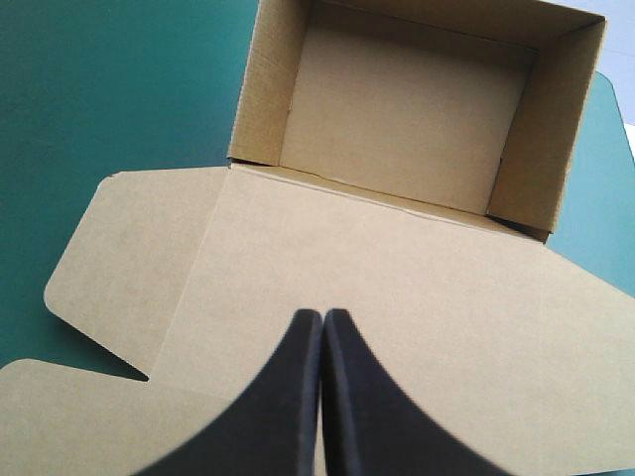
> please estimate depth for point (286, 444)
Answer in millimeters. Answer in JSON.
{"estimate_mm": 66}
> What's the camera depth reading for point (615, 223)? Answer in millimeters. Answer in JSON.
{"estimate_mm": 527}
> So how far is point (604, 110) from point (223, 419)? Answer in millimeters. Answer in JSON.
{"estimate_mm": 717}
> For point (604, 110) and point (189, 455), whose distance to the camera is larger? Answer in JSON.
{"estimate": "point (604, 110)"}
